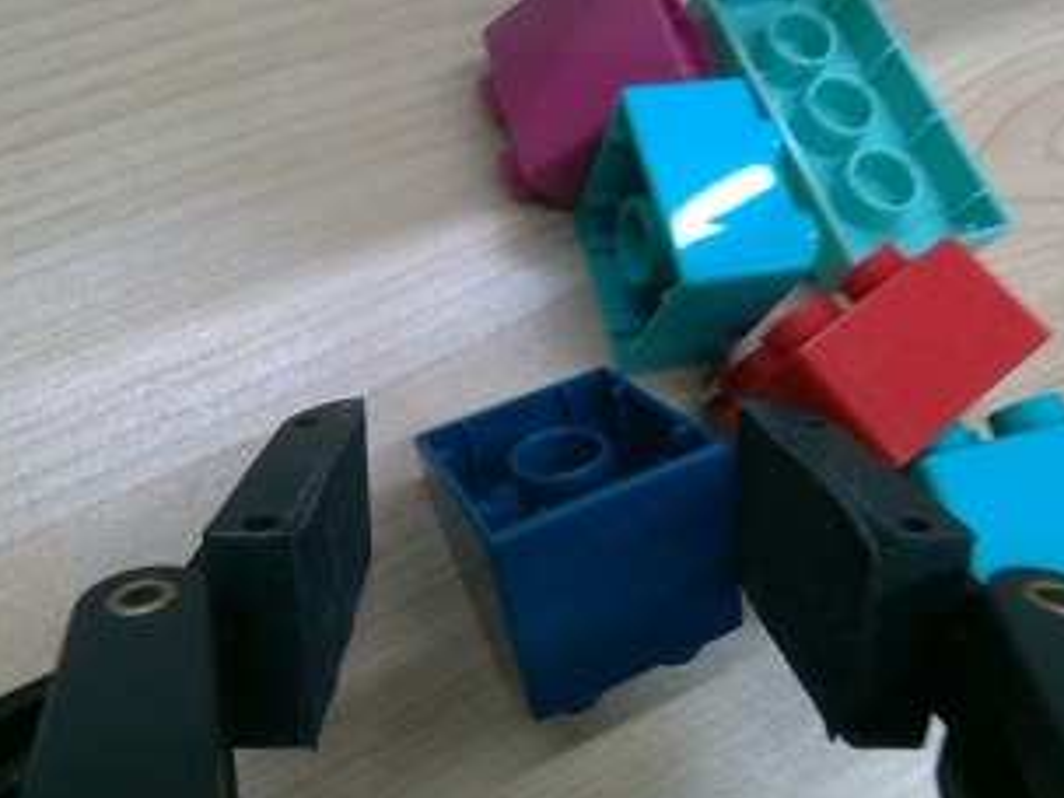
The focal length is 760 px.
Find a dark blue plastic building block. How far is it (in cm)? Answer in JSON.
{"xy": [593, 523], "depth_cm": 7.5}
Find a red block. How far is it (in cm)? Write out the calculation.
Location: (901, 348)
Endpoints: (814, 303), (932, 437)
Size in the image = √((932 - 814)² + (437 - 303)²) = 179 px
Actual size ≈ 2.2 cm
Depth = focal length × actual size / size in the image = 760 × 2.2 / 179 = 9.3 cm
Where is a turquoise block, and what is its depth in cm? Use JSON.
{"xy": [694, 225], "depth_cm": 10.0}
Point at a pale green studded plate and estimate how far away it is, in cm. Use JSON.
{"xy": [859, 117], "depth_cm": 13.7}
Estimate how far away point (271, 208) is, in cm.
12.9
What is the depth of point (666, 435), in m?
0.086
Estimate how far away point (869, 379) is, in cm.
9.5
